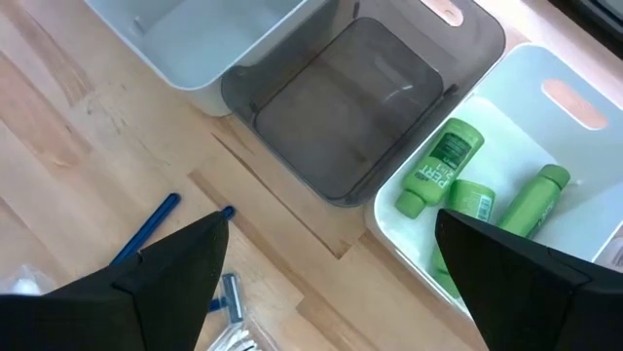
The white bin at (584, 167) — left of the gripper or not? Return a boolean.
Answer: False
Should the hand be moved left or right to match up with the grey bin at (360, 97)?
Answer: Right
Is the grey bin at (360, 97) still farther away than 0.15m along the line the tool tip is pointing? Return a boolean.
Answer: True
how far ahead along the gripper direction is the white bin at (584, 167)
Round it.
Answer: 7in
